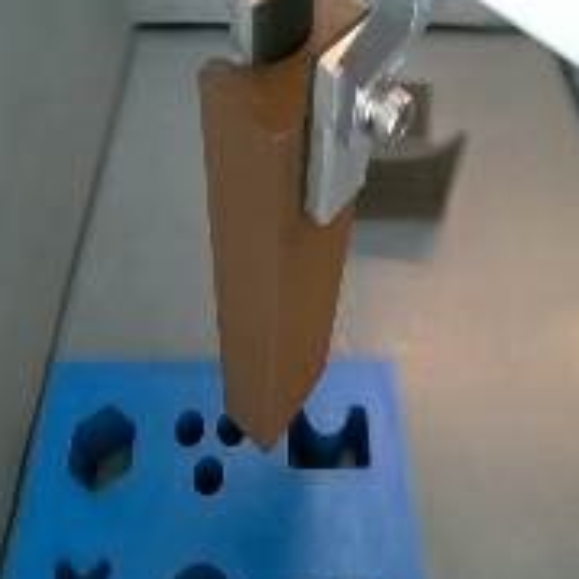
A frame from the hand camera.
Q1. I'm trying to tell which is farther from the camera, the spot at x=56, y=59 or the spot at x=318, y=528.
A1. The spot at x=56, y=59.

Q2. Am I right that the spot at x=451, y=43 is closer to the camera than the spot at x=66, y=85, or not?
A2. Nope.

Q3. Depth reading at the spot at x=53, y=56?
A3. 18.5 inches.

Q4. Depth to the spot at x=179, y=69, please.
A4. 22.1 inches.

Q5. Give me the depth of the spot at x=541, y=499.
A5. 14.0 inches.

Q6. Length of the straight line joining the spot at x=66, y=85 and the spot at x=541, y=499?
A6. 18.9 inches.

